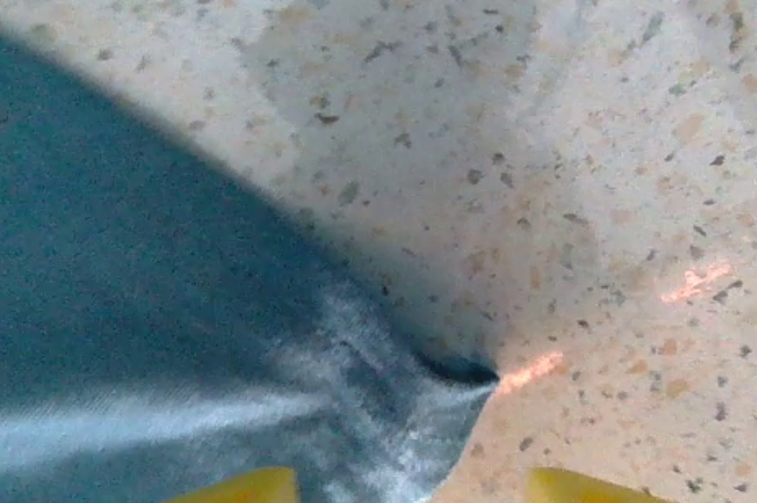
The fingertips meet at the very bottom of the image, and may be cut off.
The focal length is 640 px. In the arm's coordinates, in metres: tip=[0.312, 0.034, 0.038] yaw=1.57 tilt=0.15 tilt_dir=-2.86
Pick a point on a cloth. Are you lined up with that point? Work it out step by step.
Cloth: pixel (113, 337)
Where the gripper would land: (415, 410)
Error right in the image ≈ -0.053 m
Error up in the image ≈ 0.015 m
Image right, in the arm's axes = (cos(yaw), sin(yaw)) = (cos(1.57), sin(1.57)) = (0.001, 1.000)
Image up, in the arm's axes = (-sin(yaw), cos(yaw)) = (-1.000, 0.001)
Move = error right × image right + error up × image up = -0.053 × (0.001, 1.000) + 0.015 × (-1.000, 0.001) = (-0.015, -0.053) m
Goal = tip + move = (0.312, 0.034) + (-0.015, -0.053) = (0.297, -0.019) m
Distance to move = √((-0.015)² + (-0.053)²) = 0.055 m
Lined up (within 0.02 m)? 0.055 ≥ 0.02, so no
